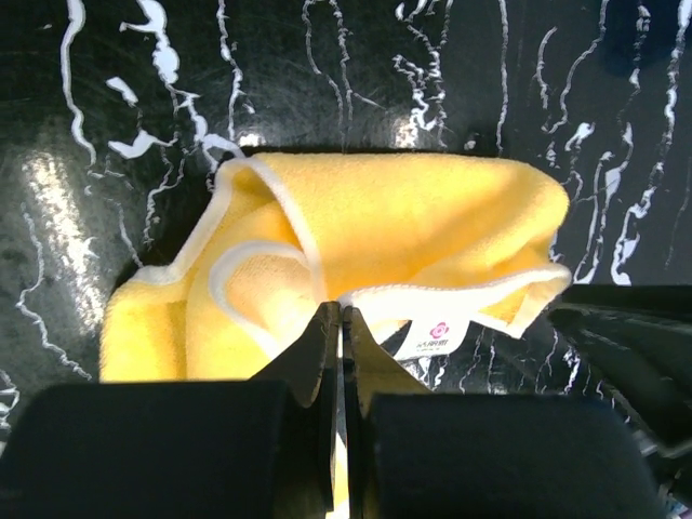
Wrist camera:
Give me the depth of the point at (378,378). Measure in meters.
0.082 meters
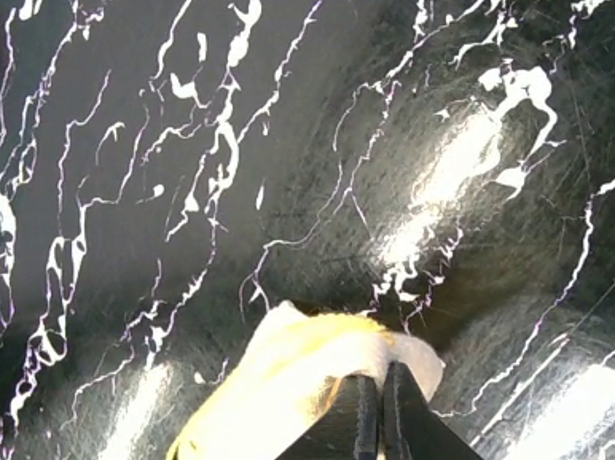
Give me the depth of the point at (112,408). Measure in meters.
0.340 meters
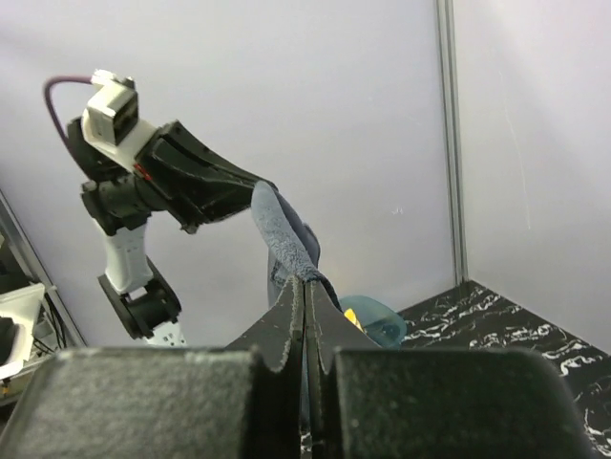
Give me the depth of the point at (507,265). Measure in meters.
0.974 meters
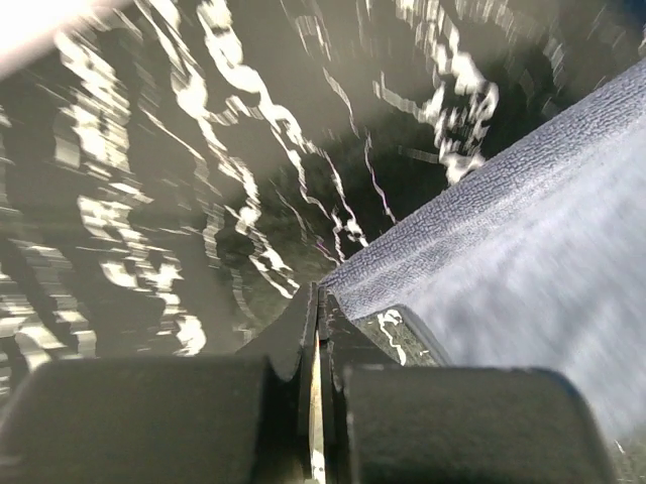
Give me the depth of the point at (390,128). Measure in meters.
0.295 meters
